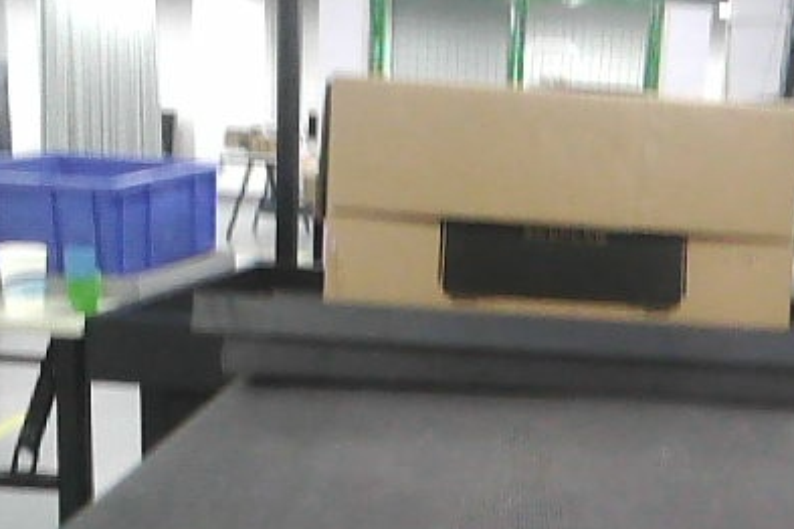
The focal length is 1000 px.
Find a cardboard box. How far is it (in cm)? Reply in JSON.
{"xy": [562, 204], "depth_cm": 94.5}
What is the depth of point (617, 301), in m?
0.96
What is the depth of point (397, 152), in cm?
93.5
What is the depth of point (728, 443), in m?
0.84
